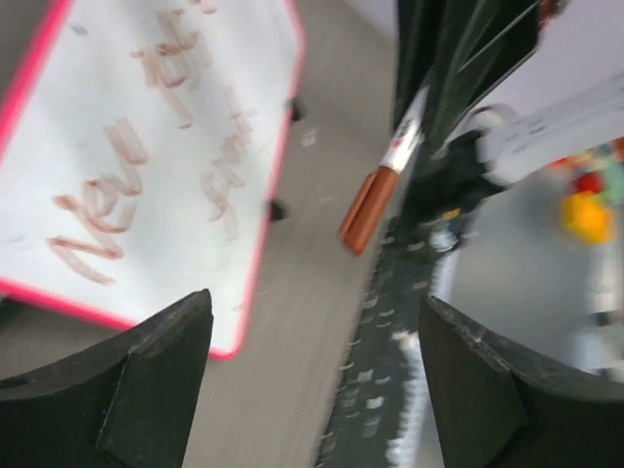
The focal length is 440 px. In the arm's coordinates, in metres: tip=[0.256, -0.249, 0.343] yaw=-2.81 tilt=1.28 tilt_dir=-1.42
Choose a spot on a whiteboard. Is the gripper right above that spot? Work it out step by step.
Whiteboard: at (109, 219)
Spot straight below the gripper: (140, 369)
Gap right in the image ~ -0.058 m
Gap up in the image ~ 0.074 m
Image right, in the arm's axes = (cos(yaw), sin(yaw)) = (cos(-2.81), sin(-2.81)) = (-0.946, -0.326)
Image up, in the arm's axes = (-sin(yaw), cos(yaw)) = (0.326, -0.946)
Move = gap right * image right + gap up * image up = -0.058 * (-0.946, -0.326) + 0.074 * (0.326, -0.946) = (0.079, -0.051) m
New position = tip + move = (0.256, -0.249) + (0.079, -0.051) = (0.335, -0.300) m
Length of the move = sqrt(0.079**2 + (-0.051)**2) = 0.094 m
Lined up (within 0.02 m)? 0.094 >= 0.02, so no
